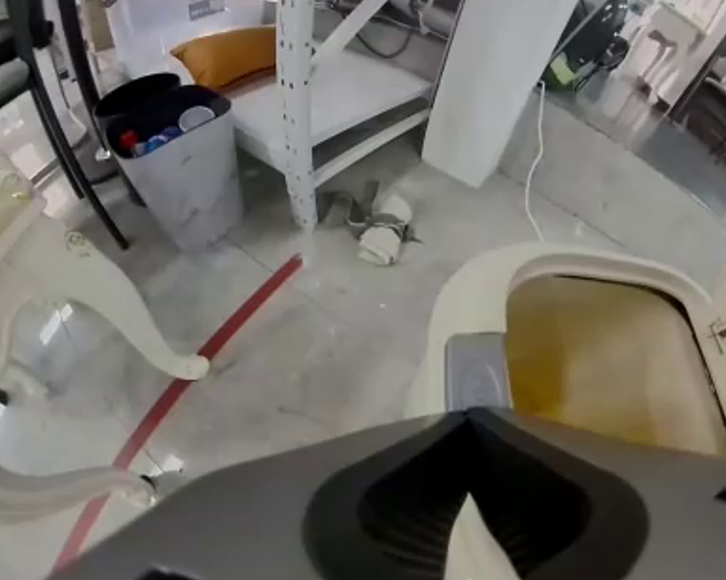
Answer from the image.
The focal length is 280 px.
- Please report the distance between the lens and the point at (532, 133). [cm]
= 64.3
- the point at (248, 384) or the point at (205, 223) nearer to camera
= point at (248, 384)
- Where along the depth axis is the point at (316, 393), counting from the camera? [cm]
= 45.8
